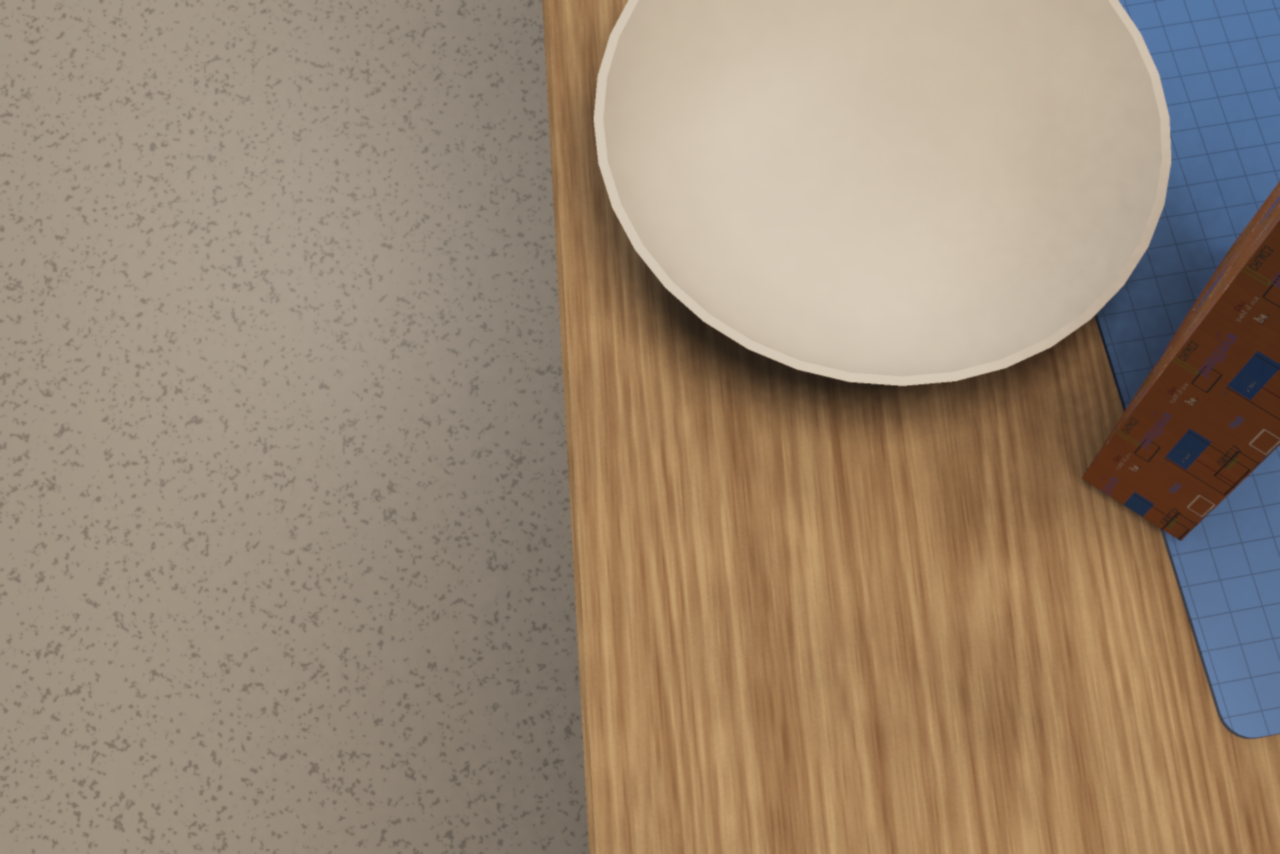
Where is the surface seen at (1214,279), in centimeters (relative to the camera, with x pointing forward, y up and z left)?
(55.5, 4.6, -18.1)

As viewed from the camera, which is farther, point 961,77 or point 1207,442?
point 961,77

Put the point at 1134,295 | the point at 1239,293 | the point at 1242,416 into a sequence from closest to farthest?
the point at 1239,293 → the point at 1242,416 → the point at 1134,295

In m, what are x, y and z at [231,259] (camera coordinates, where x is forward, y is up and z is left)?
(1.315, 0.125, 0.304)

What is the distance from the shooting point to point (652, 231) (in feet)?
1.865

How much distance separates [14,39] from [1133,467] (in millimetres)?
1100

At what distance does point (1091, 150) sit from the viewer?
0.593 meters

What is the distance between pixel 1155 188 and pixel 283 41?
0.958m

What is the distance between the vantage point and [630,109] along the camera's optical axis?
58.5 cm

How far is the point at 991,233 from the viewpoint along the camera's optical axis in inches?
23.48

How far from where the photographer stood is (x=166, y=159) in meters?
1.344

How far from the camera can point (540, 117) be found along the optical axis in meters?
1.364

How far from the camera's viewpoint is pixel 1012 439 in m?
0.577

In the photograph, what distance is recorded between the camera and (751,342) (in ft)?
1.780

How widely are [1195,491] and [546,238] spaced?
2.779 feet

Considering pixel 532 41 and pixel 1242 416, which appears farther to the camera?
pixel 532 41

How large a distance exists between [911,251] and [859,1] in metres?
0.096
